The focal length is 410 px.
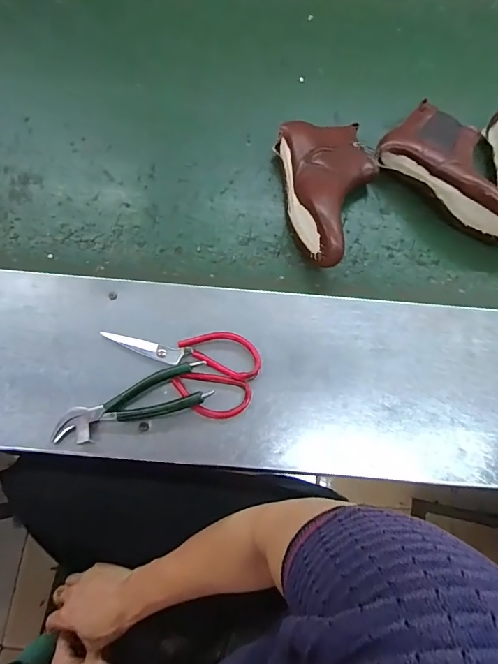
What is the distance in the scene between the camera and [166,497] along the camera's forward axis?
2.104 ft

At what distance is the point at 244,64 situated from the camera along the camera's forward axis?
2.409ft

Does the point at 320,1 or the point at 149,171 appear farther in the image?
the point at 320,1

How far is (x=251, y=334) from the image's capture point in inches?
21.41

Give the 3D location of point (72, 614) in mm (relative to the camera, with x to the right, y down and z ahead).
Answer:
(-199, 320, 473)

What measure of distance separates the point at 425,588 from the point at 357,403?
37.1cm

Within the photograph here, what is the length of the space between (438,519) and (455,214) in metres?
0.958

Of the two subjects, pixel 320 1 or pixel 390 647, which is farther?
pixel 320 1

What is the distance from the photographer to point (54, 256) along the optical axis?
597 millimetres

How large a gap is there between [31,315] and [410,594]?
1.781 feet

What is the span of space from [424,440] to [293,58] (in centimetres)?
69.3

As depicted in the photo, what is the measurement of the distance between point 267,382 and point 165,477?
0.810ft

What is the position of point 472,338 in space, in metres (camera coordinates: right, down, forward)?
(0.296, 0.009, 0.537)

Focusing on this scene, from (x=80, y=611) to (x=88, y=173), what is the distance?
597 millimetres

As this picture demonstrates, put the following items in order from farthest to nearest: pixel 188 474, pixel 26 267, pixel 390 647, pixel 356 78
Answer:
pixel 356 78 → pixel 188 474 → pixel 26 267 → pixel 390 647

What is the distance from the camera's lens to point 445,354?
0.533 metres

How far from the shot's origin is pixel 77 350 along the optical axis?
1.752ft

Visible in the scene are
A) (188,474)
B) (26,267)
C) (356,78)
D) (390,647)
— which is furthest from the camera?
(356,78)

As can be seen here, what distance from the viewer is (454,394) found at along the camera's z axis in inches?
20.59

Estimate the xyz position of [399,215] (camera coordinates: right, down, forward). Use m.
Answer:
(0.241, -0.188, 0.648)

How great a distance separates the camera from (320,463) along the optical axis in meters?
0.494

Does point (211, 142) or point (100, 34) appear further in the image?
point (100, 34)

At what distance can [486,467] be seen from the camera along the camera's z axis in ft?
1.631
